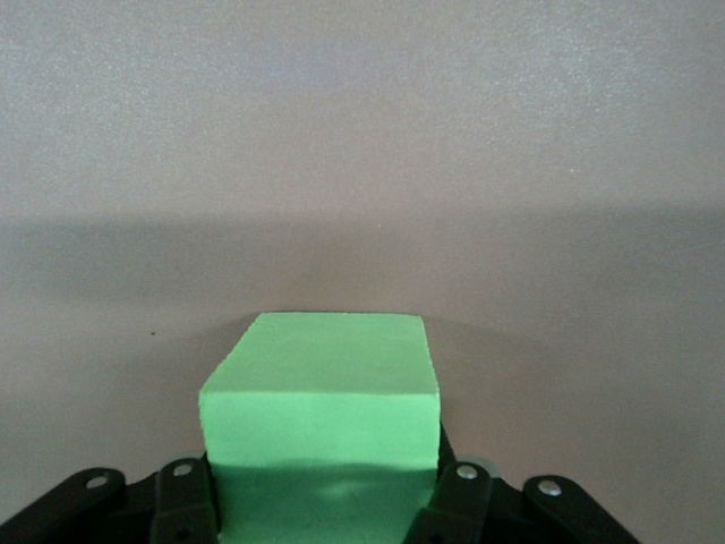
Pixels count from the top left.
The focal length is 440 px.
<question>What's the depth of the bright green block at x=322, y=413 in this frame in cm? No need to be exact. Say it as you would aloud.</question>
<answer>Eleven centimetres</answer>
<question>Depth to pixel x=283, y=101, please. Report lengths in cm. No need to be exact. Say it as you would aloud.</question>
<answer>Fourteen centimetres</answer>
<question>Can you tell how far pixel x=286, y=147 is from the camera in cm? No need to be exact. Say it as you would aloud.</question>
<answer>Fifteen centimetres</answer>
